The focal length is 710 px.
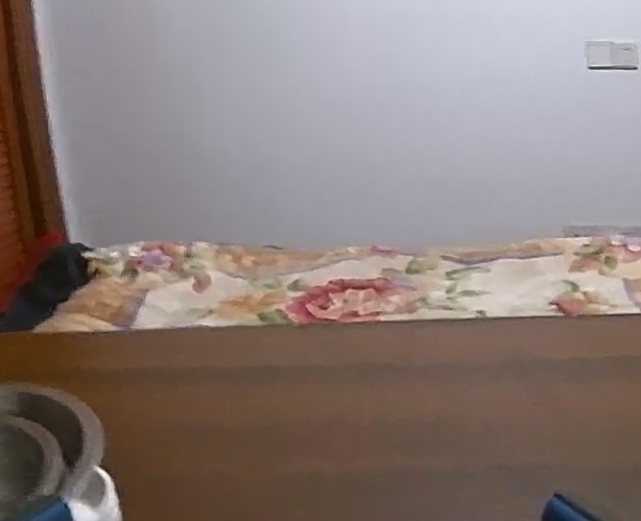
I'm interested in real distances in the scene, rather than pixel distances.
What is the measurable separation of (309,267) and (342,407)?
3.569 feet

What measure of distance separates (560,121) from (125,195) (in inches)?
57.09

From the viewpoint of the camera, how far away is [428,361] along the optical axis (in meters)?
0.482

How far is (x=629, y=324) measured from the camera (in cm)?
50.1

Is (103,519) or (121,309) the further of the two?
(121,309)

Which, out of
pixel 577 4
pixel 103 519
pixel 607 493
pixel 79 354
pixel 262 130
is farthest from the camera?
pixel 262 130

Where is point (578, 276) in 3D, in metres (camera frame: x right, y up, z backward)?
(0.500, -0.025, -1.319)

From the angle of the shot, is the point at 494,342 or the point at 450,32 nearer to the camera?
the point at 494,342

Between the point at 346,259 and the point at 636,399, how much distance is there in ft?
3.802

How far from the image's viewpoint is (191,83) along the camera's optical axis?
2.228 metres

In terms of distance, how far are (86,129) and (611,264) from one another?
5.787 ft

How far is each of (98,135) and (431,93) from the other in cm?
111.8

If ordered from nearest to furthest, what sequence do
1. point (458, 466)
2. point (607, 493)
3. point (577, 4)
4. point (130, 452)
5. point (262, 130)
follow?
1. point (607, 493)
2. point (458, 466)
3. point (130, 452)
4. point (577, 4)
5. point (262, 130)

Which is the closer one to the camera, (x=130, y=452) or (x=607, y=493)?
(x=607, y=493)

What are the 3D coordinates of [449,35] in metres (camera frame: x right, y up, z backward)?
(0.386, 0.682, -2.048)

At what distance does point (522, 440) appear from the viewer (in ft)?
1.226

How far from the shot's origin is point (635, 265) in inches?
52.70

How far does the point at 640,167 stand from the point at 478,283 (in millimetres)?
1046

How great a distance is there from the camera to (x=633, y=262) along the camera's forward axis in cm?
135.2

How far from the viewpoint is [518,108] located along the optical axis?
207.6 cm

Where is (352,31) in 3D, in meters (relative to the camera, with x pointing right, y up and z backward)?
(0.098, 0.701, -2.090)

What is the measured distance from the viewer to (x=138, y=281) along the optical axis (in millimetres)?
1426

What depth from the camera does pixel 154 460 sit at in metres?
0.388
